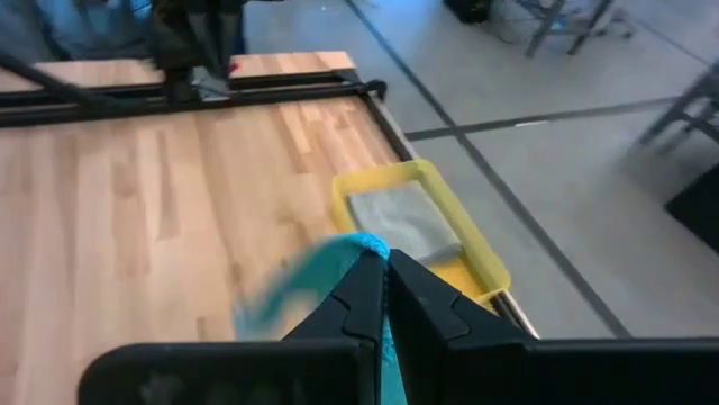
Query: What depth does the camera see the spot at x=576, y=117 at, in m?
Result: 2.660 meters
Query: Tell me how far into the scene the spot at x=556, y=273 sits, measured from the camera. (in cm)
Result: 170.1 centimeters
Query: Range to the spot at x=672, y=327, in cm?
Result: 163.3 centimeters
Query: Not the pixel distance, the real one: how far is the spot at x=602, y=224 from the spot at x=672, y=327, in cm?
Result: 57.2 centimeters
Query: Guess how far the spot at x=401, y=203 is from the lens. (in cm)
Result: 62.2 centimeters
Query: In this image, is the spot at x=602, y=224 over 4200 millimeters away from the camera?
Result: no
